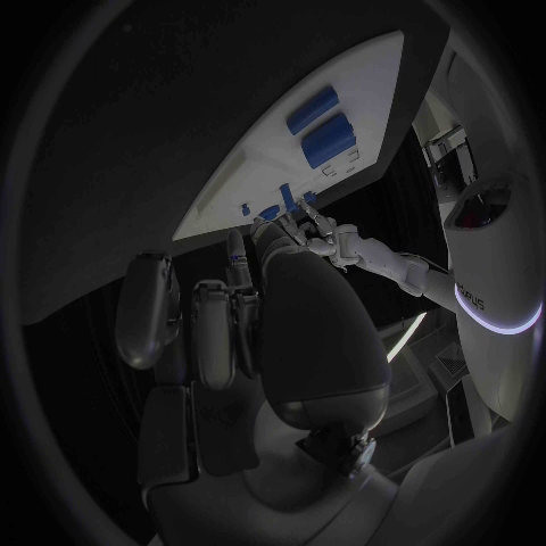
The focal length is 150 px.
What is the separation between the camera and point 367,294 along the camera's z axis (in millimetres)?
1204

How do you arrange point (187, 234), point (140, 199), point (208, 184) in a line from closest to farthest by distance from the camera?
point (140, 199), point (208, 184), point (187, 234)

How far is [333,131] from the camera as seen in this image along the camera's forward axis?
117mm

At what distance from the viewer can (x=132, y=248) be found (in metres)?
0.185

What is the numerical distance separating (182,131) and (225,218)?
18.8cm

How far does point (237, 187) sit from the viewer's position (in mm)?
175

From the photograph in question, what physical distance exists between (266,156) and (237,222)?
0.688 ft

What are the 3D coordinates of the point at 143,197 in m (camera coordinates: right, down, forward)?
(-0.123, -0.059, 0.115)

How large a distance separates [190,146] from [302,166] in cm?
16.2

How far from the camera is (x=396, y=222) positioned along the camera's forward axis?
1066 mm

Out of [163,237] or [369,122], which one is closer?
[369,122]

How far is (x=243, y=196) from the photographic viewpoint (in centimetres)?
21.2

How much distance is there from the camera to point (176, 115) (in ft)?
0.219

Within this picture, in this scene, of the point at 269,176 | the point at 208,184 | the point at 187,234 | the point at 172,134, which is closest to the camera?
the point at 172,134

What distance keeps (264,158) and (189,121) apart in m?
0.087

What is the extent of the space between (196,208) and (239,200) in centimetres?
6.6

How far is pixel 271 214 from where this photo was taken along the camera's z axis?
364mm

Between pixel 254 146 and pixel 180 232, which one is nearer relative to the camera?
pixel 254 146

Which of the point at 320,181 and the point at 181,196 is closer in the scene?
the point at 181,196

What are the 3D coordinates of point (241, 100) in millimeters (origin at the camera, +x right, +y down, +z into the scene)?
(-18, -93, 79)

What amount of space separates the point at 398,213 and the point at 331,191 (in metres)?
1.106

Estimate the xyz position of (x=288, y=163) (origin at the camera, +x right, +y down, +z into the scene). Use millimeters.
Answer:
(26, -112, 179)

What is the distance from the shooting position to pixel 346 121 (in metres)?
0.109
